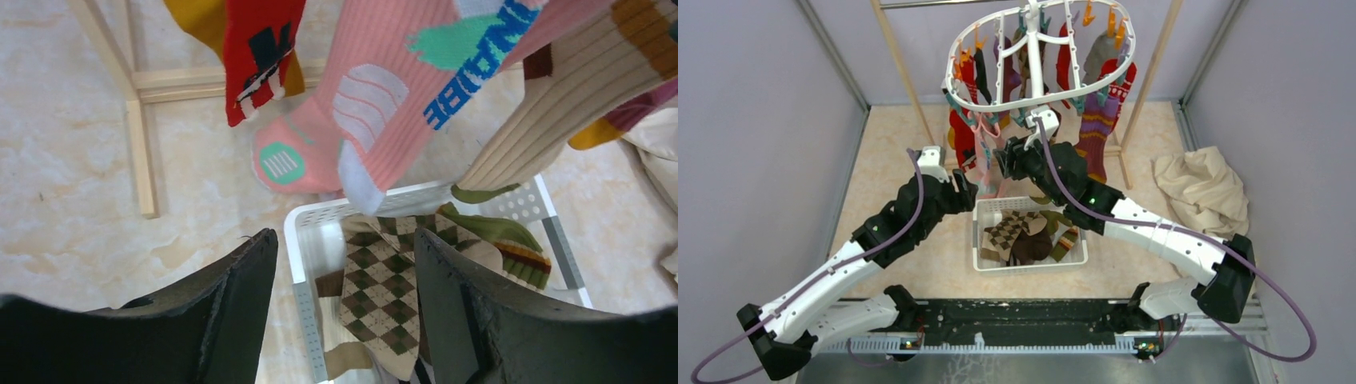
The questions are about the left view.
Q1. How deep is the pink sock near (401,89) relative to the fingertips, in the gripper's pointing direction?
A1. 66 mm

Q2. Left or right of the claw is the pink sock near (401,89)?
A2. Right

